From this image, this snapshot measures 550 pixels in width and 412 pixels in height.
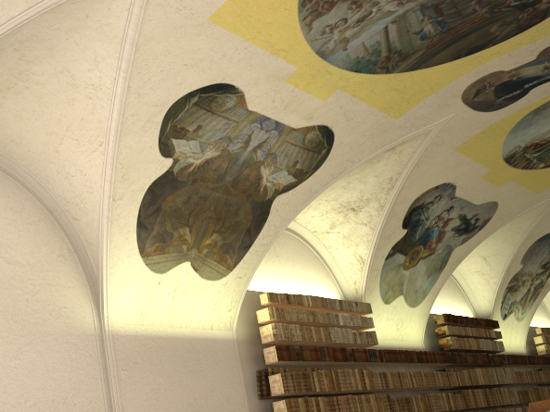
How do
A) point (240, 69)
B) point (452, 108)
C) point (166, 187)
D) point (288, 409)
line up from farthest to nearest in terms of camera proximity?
point (452, 108) → point (288, 409) → point (166, 187) → point (240, 69)

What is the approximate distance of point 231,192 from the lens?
13.4 m

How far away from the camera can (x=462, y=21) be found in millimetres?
12423

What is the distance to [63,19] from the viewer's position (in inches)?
372

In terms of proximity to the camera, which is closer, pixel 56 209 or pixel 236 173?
pixel 56 209

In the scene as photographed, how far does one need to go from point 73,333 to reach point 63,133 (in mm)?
2826

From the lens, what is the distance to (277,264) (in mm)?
16599

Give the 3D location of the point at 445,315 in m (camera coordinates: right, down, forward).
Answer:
(4.33, 2.79, 21.13)

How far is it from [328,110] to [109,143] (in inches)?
156

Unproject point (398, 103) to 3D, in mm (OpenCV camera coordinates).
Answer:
(2083, -1742, 14204)

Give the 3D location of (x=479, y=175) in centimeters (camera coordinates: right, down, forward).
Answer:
(449, -66, 1843)

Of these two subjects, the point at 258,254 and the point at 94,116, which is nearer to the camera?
the point at 94,116

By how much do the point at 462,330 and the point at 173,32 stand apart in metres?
14.2

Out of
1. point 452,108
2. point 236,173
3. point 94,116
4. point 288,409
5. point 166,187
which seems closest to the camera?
point 94,116

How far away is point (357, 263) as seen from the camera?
18056mm

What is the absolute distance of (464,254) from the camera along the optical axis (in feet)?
69.9

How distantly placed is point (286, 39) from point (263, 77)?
0.73m

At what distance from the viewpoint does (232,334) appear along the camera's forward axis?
47.2 ft

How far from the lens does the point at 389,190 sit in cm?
1689

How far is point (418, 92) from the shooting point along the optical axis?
1414 centimetres

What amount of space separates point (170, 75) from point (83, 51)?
4.20 ft

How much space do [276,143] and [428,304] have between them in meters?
9.17

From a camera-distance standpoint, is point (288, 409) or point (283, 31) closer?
point (283, 31)
